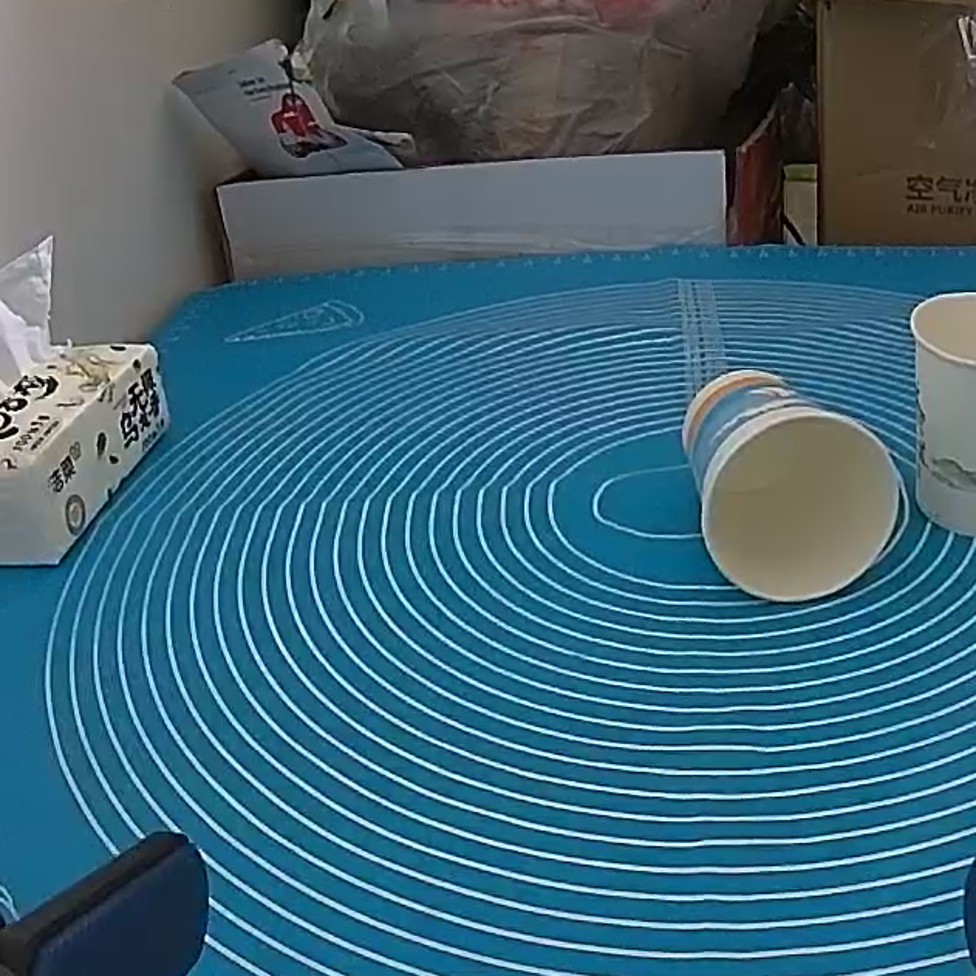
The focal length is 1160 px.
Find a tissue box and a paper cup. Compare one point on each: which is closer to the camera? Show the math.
Tissue box: pixel (47, 460), depth ≈ 44.3 cm
Paper cup: pixel (794, 488), depth ≈ 39.1 cm
Comparison: 39.1 < 44.3
Closer to the camera: paper cup
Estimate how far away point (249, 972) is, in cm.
27.9
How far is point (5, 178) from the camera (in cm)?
52.9
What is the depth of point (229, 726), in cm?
36.5
